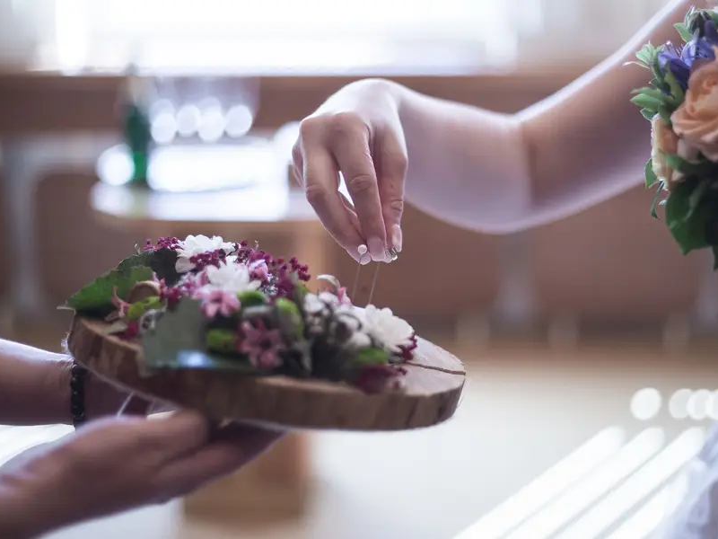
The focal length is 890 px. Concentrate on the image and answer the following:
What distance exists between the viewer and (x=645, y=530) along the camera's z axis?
208 centimetres

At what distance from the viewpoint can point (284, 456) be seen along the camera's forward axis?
2196 mm

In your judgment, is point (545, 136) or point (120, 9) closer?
point (545, 136)

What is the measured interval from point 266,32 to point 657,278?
183 centimetres

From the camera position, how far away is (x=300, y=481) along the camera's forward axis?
222cm

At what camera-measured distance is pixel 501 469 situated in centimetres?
242

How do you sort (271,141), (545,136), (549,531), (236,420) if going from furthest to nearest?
(271,141), (549,531), (545,136), (236,420)

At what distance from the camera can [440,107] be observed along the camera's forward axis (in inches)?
46.3

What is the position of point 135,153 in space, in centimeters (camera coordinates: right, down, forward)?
(-63, -33, 250)

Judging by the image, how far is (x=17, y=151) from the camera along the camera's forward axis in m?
3.52

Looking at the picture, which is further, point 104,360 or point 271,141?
point 271,141

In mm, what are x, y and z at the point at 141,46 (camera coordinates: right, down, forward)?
(-875, -897, 3566)

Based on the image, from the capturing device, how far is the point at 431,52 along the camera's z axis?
3560mm

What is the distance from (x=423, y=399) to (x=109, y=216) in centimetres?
153

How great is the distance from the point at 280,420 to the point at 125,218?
1.42 meters

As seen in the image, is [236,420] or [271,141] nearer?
[236,420]

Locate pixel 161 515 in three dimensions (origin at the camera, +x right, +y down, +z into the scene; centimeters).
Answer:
(-50, 62, 223)

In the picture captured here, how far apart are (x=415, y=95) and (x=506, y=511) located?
137cm

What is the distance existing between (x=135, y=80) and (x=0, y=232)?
2.89ft

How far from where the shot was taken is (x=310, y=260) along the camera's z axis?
2089mm

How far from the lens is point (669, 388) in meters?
2.94

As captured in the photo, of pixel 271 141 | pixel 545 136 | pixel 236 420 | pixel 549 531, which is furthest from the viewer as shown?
pixel 271 141

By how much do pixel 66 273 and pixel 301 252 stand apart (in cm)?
188
